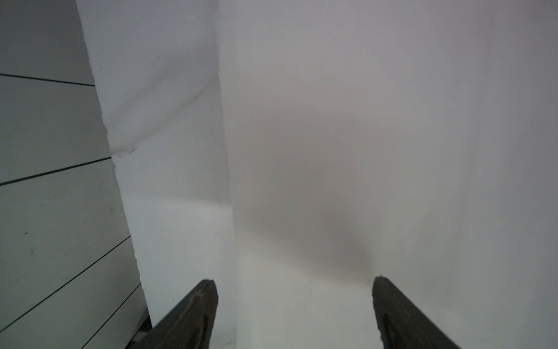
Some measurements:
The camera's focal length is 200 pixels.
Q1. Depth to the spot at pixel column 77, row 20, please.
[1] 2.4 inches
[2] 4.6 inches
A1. [2]

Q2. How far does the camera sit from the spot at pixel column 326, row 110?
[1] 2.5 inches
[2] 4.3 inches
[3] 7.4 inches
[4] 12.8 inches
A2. [2]

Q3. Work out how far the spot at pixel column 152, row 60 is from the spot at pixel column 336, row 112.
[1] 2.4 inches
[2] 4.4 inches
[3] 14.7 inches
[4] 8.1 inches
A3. [2]

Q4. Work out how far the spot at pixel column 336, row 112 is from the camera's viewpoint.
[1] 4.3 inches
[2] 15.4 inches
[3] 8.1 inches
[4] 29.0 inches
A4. [1]

